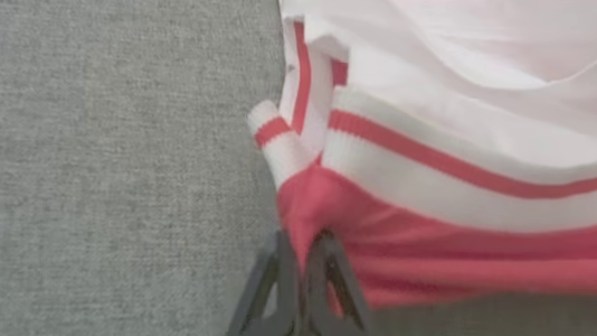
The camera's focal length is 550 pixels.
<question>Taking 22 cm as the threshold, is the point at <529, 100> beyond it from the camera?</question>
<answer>nope</answer>
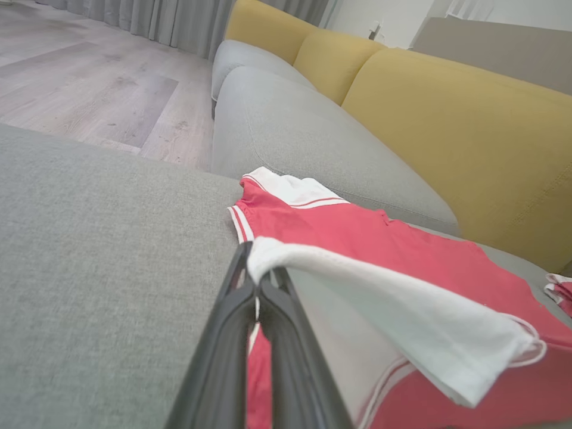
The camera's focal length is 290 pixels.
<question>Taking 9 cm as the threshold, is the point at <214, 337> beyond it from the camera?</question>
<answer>nope</answer>
